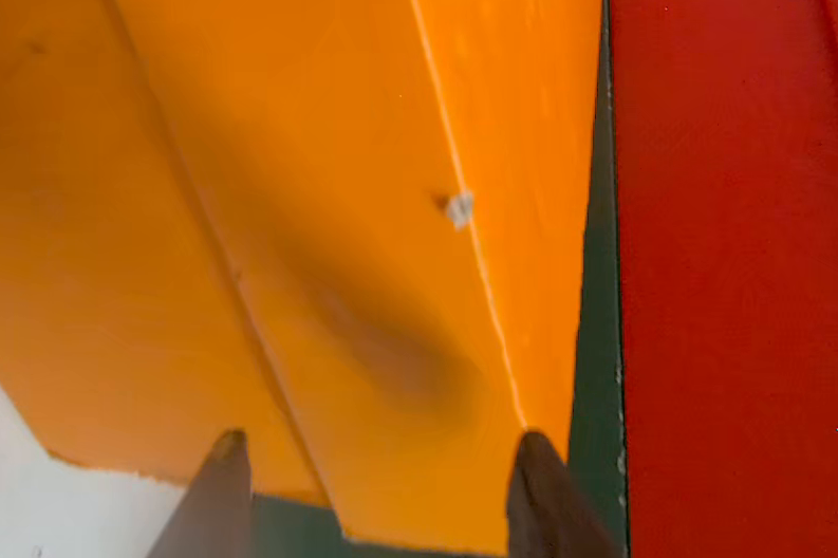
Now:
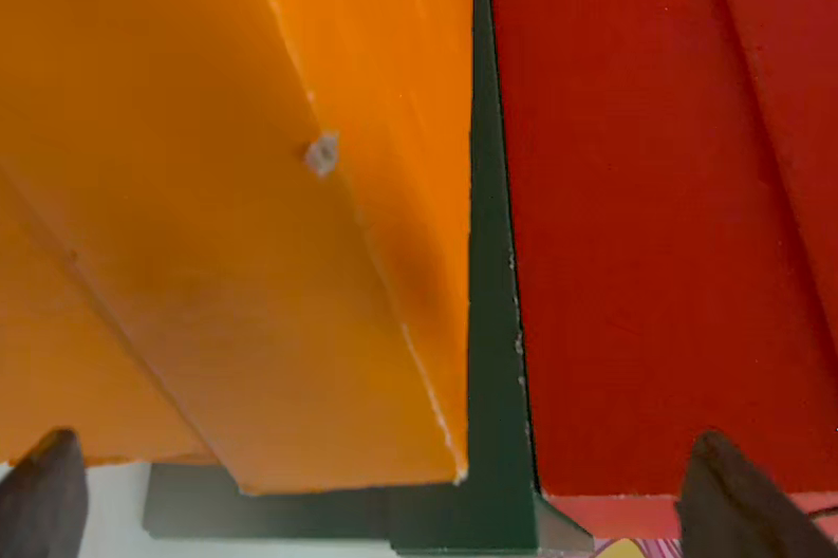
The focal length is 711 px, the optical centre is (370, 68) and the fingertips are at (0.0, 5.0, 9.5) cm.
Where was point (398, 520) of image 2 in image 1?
out of view
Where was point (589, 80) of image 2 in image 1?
[710, 202]
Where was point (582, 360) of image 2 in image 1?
[689, 491]
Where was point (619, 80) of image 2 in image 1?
[743, 206]
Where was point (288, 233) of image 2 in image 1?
[415, 281]
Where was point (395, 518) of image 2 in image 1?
out of view
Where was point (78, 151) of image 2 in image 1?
[254, 187]
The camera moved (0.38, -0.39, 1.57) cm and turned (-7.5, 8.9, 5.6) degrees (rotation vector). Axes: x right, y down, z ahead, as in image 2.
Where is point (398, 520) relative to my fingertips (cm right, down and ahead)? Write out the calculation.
Match in image 1: out of view, so can't triangulate
Depth ≈ 19.1 cm
Right of the camera ≈ 0.8 cm
Down from the camera ≈ 11.4 cm
From the fingertips = (right, down, depth) - fingertips = (0.8, 11.4, 19.1) - (0.0, 5.0, 9.5) = (0.8, 6.4, 9.6) cm
If I closed now, would that point be between the fingertips? no
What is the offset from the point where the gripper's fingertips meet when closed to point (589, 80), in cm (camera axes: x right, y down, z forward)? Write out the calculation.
Match in image 1: (710, 202)
Lens distortion: small
Without the rotation = (710, 202) rotated by (7.5, -8.9, -5.6) degrees = (586, 76)
Shift in y = 76 - 80 = -4 px, too small to triangulate
Depth ≈ 24.1 cm
Right of the camera = (x - centre x) * depth / focal length = (589 - 370) * 24.1 / 711 = 7.4 cm
Down from the camera = (y - centre y) * depth / focal length = (80 - 68) * 24.1 / 711 = 0.4 cm
From the fingertips = (right, down, depth) - fingertips = (7.4, 0.4, 24.1) - (0.0, 5.0, 9.5) = (7.4, -4.6, 14.6) cm
If I closed now, would that point be between the fingertips? no
